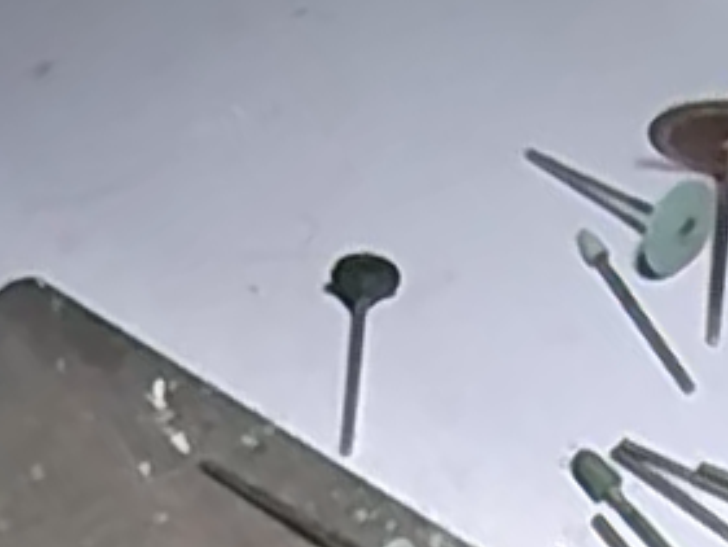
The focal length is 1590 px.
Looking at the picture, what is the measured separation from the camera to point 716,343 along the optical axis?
31.4cm

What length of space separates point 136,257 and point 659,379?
0.113 metres

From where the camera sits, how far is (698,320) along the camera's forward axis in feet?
1.044

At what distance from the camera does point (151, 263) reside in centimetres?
33.8

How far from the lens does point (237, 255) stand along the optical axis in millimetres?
338

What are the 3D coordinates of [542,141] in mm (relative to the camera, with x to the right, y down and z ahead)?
(40, -30, 357)

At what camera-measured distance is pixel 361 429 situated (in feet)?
0.999

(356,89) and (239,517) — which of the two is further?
(356,89)

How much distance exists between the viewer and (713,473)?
0.965 ft

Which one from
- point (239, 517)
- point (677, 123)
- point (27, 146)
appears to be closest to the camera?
point (239, 517)

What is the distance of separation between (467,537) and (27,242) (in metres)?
0.119

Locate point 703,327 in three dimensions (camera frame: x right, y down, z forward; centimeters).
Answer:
(6.8, 1.1, 31.7)

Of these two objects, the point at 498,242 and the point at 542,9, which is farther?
the point at 542,9

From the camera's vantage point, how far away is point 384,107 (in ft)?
1.205

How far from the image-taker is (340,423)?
30.5 centimetres

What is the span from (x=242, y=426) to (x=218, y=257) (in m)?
0.046

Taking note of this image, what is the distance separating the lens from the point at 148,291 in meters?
0.333

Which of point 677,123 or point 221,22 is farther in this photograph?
point 221,22

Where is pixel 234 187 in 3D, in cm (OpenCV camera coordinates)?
(-2.9, -1.9, 35.4)

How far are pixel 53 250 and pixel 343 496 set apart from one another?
0.294 feet

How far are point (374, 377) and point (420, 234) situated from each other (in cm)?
4.0

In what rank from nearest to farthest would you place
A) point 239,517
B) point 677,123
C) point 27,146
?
point 239,517 → point 677,123 → point 27,146

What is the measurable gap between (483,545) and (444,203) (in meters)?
0.087
